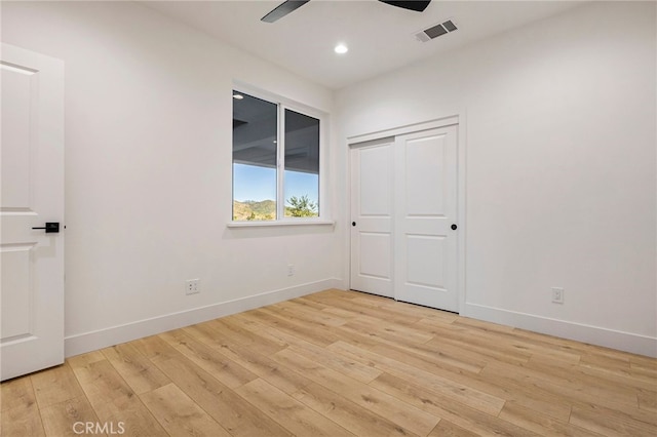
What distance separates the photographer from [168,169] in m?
2.76

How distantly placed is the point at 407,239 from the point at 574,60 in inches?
87.0

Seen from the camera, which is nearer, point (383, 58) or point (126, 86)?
point (126, 86)

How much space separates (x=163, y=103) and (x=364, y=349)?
2.65 metres

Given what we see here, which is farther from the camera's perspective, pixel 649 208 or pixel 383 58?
pixel 383 58

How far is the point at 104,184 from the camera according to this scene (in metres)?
2.41

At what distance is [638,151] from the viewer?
7.77ft

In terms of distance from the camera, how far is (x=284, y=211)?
13.0 feet

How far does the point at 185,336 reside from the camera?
2.62m

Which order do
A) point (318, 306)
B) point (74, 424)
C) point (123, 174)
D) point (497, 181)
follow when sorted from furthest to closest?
point (318, 306), point (497, 181), point (123, 174), point (74, 424)

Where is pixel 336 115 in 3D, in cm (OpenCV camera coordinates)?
(11, -143, 438)

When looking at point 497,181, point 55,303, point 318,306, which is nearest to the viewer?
point 55,303

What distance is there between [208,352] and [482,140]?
10.1 ft

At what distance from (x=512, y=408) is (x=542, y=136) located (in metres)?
2.23

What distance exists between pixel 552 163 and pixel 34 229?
3.90 m

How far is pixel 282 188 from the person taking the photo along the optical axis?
3900 millimetres

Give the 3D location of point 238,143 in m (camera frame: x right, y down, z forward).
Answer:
(-0.98, -0.82, 3.43)

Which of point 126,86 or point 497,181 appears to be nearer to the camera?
point 126,86

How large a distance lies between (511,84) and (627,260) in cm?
174

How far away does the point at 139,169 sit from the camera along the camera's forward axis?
2.59 metres

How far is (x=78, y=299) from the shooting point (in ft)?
7.52

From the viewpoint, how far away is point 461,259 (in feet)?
10.6

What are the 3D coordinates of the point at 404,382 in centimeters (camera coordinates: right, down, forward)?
(47, 100, 192)
